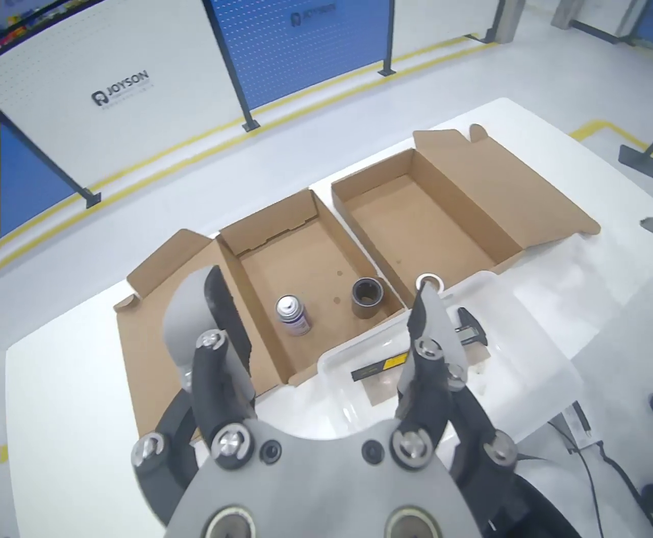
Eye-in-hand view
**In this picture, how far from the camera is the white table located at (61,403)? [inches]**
16.9

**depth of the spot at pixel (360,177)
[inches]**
20.9

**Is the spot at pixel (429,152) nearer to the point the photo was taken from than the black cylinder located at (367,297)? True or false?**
False.

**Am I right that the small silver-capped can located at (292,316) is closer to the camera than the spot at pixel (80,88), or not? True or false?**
True.

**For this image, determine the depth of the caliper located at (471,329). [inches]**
15.9

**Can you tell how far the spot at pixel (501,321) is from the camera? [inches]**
15.7

